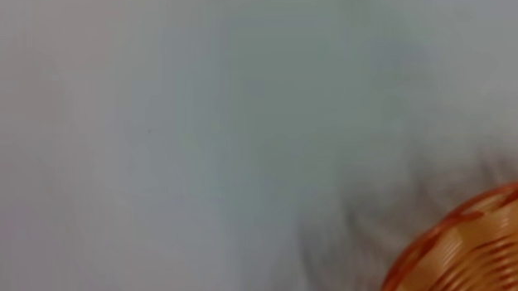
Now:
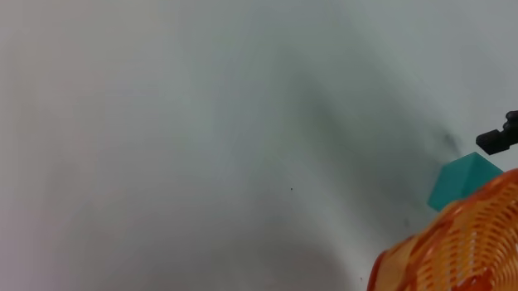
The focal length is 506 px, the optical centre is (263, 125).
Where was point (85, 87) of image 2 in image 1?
out of view
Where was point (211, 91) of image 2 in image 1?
out of view
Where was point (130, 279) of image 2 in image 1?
[426, 147]
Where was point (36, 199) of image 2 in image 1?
[303, 5]
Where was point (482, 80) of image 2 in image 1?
out of view
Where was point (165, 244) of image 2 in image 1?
[485, 103]
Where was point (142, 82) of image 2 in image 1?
out of view
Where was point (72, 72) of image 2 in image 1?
out of view
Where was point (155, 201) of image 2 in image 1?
[478, 35]
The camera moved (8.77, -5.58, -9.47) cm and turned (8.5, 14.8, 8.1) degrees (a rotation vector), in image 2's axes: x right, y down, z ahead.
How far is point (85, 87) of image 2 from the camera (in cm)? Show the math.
Match in image 1: out of view, so can't triangulate
Depth ~ 30.2 cm
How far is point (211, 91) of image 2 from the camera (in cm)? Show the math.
Match in image 1: out of view, so can't triangulate
Depth ~ 31.6 cm
